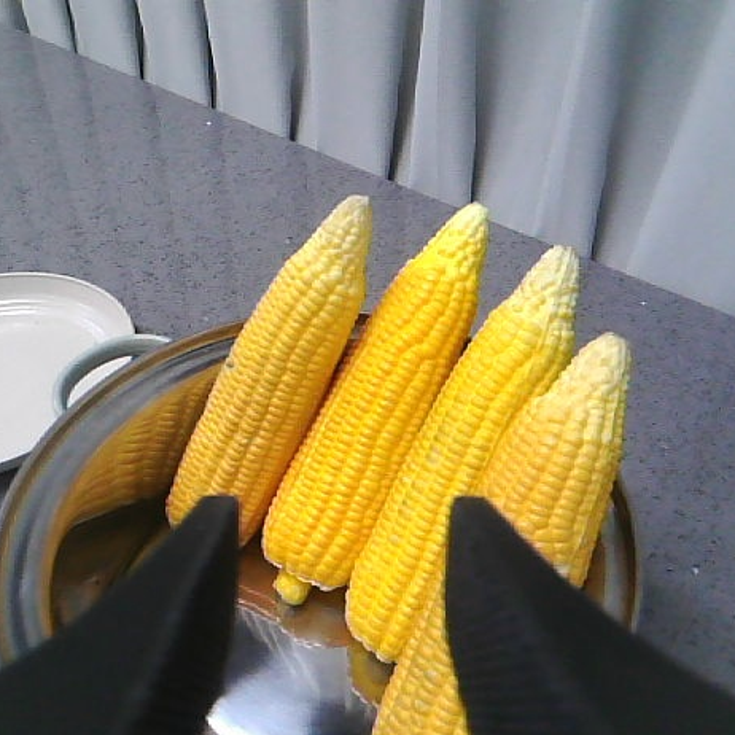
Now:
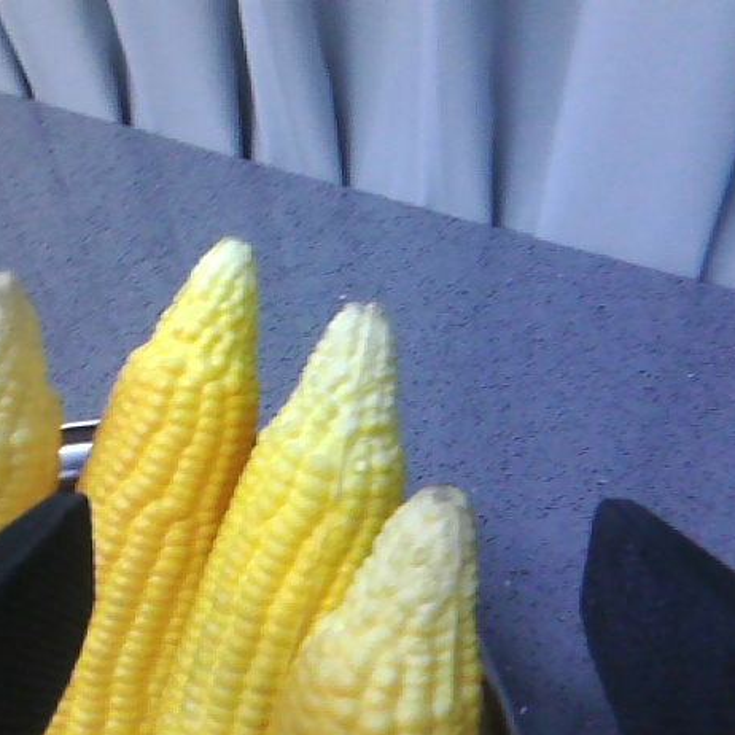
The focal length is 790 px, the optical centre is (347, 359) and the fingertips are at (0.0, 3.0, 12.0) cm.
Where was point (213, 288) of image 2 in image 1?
[466, 229]
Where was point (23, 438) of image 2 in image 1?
[353, 292]
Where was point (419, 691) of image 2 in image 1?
[596, 426]
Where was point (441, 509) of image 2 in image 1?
[617, 341]
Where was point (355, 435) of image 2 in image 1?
[554, 316]
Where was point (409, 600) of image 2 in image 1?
[596, 381]
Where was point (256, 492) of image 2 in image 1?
[491, 340]
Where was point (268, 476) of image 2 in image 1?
[499, 331]
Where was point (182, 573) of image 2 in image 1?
[424, 392]
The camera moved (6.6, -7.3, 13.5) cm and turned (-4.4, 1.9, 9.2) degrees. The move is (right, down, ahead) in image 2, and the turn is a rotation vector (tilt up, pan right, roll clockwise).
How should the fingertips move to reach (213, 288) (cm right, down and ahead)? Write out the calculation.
Match in image 1: (466, 229)
Lens distortion: small
With the camera's turn undone = (466, 229) rotated by (4.4, -1.9, -9.2) degrees = (414, 151)
Disparity in x = 414 - 213 = 201 px
Pixels from centre = 414 - 347 = 67 px
Depth = (focal length × move right - pixels from centre × move ahead) / disparity = (790 × 6.6 - 67 × 13.5) / 201 = (5214 - 904.5) / 201 = 4309.5 / 201 = 21.4 cm
Right of the camera = (x - centre x) × depth / focal length = (213 - 347) × 21.4 / 790 = -3.6 cm
Down from the camera = (y - centre y) × depth / focal length = (288 - 359) × 21.4 / 790 = -1.9 cm
From the fingertips = (right, down, depth) - fingertips = (-3.6, -1.9, 21.4) - (0.0, 3.0, 12.0) = (-3.6, -4.9, 9.4) cm
Between the fingers? no
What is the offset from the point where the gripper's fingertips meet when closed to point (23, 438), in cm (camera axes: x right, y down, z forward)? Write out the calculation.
Match in image 1: (353, 292)
Lens distortion: small
With the camera's turn undone = (353, 292) rotated by (4.4, -1.9, -9.2) degrees = (311, 233)
Disparity in x = 311 - 23 = 288 px
Pixels from centre = 311 - 347 = -36 px
Depth = (focal length × move right - pixels from centre × move ahead) / disparity = (790 × 6.6 - (-36) × 13.5) / 288 = (5214 - (-486)) / 288 = 5700 / 288 = 19.8 cm
Right of the camera = (x - centre x) × depth / focal length = (23 - 347) × 19.8 / 790 = -8.1 cm
Down from the camera = (y - centre y) × depth / focal length = (438 - 359) × 19.8 / 790 = 2.0 cm
From the fingertips = (right, down, depth) - fingertips = (-8.1, 2.0, 19.8) - (0.0, 3.0, 12.0) = (-8.1, -1.0, 7.8) cm
Between the fingers? no
